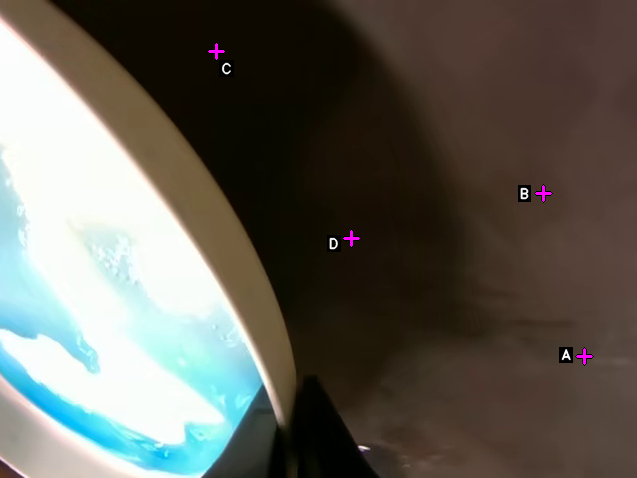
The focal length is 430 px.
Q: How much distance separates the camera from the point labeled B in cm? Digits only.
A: 7.4
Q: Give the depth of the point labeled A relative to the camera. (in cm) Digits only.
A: 8.5
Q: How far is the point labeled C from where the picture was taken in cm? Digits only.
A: 8.4
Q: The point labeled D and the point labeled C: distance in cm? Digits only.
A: 4.6
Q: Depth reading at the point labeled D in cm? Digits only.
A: 9.2
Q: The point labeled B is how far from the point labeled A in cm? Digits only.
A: 3.4
